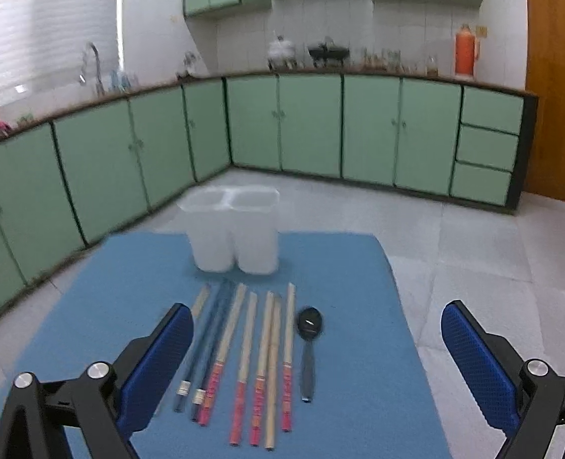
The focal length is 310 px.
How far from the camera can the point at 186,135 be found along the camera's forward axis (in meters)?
1.979

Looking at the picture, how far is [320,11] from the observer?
6.636 ft

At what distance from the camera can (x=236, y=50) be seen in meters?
2.560

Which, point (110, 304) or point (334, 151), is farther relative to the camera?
point (334, 151)

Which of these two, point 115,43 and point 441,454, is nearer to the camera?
point 441,454

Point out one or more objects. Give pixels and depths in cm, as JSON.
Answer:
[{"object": "blue cloth mat", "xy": [357, 452], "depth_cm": 23.8}]

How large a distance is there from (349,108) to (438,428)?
1.843m

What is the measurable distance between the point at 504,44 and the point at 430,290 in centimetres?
184.1

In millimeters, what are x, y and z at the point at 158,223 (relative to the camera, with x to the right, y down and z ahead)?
(-749, -27, 1763)

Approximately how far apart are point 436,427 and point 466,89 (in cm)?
172.5

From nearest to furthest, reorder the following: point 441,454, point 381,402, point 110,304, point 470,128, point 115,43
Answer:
point 441,454 → point 381,402 → point 110,304 → point 470,128 → point 115,43

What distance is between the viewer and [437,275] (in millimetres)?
1195

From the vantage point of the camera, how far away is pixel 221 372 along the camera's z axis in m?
0.337

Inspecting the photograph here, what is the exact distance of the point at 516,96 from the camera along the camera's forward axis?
1.221m

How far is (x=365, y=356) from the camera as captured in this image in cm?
34.4

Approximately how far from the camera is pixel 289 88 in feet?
6.335

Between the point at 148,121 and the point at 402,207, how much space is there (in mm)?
1616

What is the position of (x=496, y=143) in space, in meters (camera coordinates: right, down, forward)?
(1.220, -0.490, 1.414)
